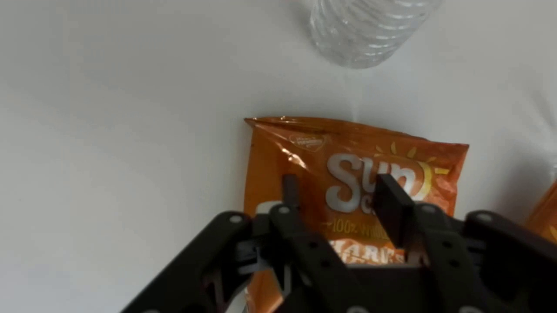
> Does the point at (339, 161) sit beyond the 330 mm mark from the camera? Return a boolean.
False
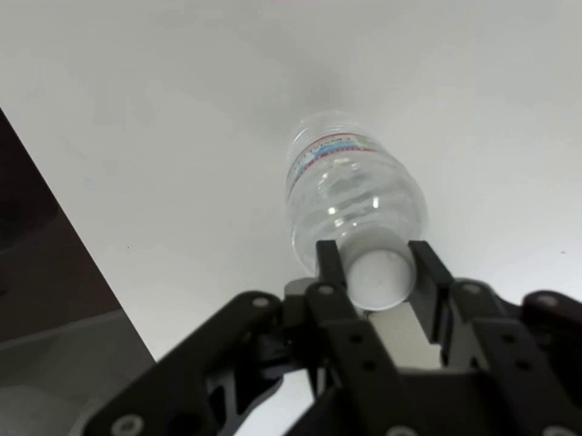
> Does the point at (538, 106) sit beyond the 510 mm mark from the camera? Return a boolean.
False
